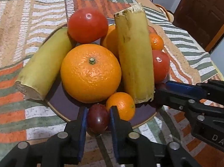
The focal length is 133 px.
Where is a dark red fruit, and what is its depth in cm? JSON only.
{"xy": [97, 118], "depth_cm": 11.0}
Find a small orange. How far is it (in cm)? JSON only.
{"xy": [121, 105], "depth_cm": 13.0}
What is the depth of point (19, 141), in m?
0.115
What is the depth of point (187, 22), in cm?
158.6
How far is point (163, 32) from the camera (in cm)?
27.9
